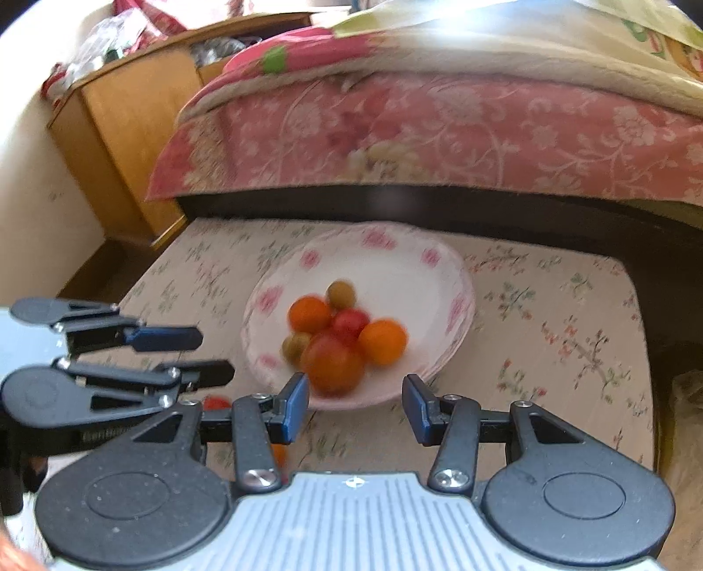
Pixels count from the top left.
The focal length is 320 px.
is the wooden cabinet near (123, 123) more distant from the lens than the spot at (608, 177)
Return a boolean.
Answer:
True
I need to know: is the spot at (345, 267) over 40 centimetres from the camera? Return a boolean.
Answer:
False
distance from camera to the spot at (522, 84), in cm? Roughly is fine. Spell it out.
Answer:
Twenty centimetres.
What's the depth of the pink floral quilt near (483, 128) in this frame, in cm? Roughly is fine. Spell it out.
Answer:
Twenty-four centimetres.
